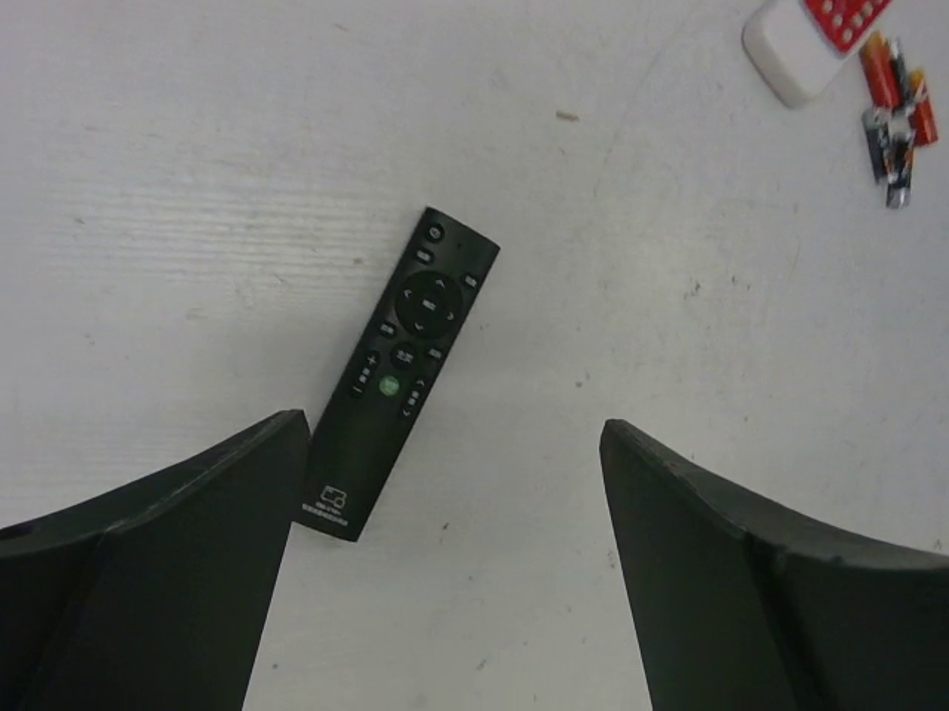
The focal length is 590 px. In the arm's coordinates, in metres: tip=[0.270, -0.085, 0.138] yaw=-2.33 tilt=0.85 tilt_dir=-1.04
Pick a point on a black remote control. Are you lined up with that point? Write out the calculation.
Black remote control: pixel (366, 421)
Spot straight below the gripper: (387, 382)
Offset right in the picture ≈ -0.009 m
Offset up in the picture ≈ -0.017 m
Picture right, in the arm's axes = (cos(yaw), sin(yaw)) = (cos(-2.33), sin(-2.33)) = (-0.688, -0.725)
Picture up, in the arm's axes = (-sin(yaw), cos(yaw)) = (0.725, -0.688)
Move = offset right × picture right + offset up × picture up = -0.009 × (-0.688, -0.725) + (-0.017) × (0.725, -0.688) = (-0.006, 0.018) m
New position = tip + move = (0.270, -0.085) + (-0.006, 0.018) = (0.264, -0.067) m
Length of the move = √((-0.006)² + 0.018²) = 0.019 m
Lined up (within 0.02 m)? 0.019 < 0.02, so yes
